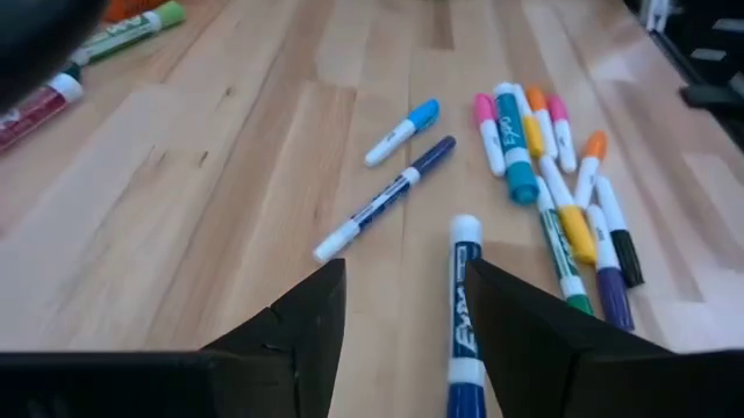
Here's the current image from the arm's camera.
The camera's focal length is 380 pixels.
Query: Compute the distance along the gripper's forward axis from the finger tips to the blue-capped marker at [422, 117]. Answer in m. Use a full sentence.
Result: Moving straight along its axis, the tool tip reaches the level of the blue-capped marker at [422, 117] after 0.195 m.
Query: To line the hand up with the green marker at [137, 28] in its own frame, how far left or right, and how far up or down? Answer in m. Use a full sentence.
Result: To line the gripper up with the green marker at [137, 28] in its own frame, it should move 0.220 m to the left and 0.096 m up.
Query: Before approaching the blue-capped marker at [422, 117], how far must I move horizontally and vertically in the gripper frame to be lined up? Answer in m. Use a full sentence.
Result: The in-plane displacement from the gripper axis to the blue-capped marker at [422, 117] amounts to 0.025 m to the right and 0.025 m up.
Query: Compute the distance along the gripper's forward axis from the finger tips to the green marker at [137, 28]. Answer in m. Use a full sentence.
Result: Moving straight along its axis, the tool tip reaches the level of the green marker at [137, 28] after 0.268 m.
